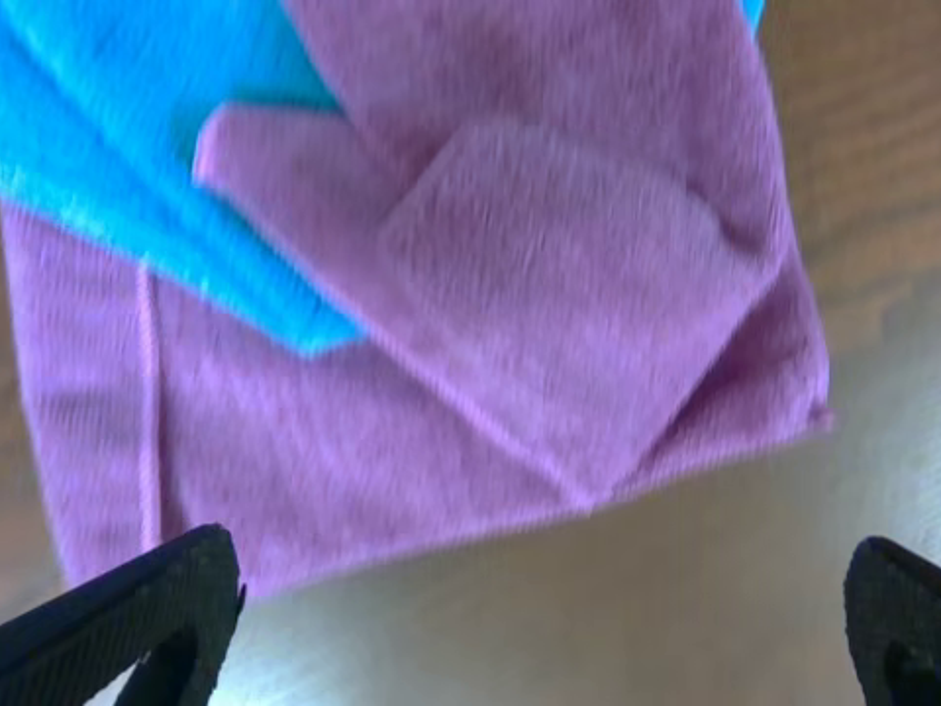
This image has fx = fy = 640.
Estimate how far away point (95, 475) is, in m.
0.188
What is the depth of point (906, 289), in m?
0.263
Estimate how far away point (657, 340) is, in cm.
19.8
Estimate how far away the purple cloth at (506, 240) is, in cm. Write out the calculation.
Actual size ≈ 24.5 cm
Endpoints: (20, 362), (780, 172)
Size in pixels = √((780 - 20)² + (362 - 172)²) = 783 px
Distance from the camera = focal length × actual size / size in pixels = 640 × 24.5 / 783 = 20.0 cm
